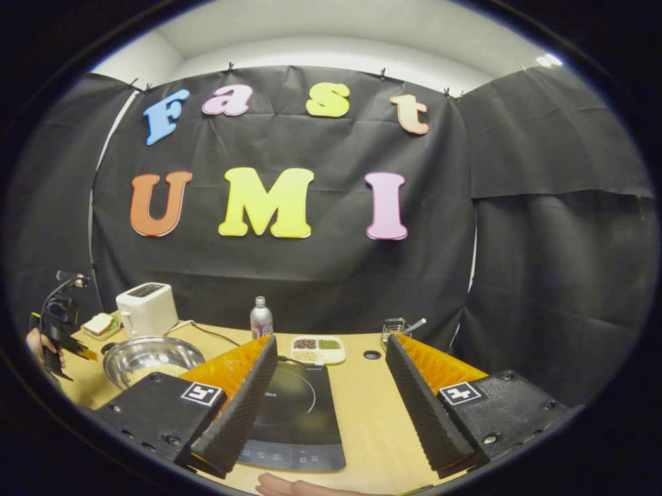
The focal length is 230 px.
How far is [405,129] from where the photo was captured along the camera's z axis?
2.813ft

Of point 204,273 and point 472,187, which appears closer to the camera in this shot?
point 204,273

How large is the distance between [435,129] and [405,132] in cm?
18.2

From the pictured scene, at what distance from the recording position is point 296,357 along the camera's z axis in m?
0.534

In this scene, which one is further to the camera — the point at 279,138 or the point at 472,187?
the point at 472,187

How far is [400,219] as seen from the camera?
87.2cm

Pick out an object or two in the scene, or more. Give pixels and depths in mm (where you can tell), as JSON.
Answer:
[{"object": "small metal basket", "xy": [394, 328], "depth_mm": 628}, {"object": "bottle", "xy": [261, 317], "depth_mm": 543}, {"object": "divided snack tray", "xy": [317, 349], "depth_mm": 583}, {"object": "pot", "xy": [152, 355]}, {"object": "cooktop", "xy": [292, 406], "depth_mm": 303}]

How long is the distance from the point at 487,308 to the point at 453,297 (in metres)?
0.187

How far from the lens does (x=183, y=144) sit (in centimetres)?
70.5

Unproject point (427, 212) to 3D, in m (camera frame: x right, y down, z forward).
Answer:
(0.415, -0.176, 0.891)

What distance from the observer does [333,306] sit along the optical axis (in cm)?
85.6

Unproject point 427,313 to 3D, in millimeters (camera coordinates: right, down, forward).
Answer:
(436, 331, 904)

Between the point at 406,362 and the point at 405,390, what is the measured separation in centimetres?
2.0

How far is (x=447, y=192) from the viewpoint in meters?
0.889

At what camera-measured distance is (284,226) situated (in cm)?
83.4

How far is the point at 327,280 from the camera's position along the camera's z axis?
0.845m

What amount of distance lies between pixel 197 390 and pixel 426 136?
1.166 metres

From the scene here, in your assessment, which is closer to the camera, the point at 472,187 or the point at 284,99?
the point at 284,99
